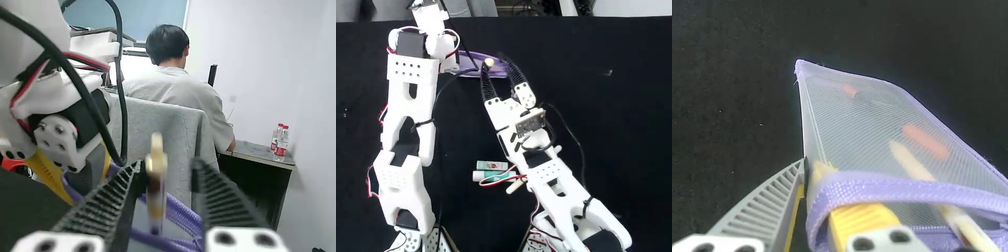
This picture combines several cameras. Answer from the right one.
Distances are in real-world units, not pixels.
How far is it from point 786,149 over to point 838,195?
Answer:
0.183 meters
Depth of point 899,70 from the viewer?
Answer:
0.292 meters
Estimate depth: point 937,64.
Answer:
0.299 meters
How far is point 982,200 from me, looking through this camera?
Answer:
0.117 meters
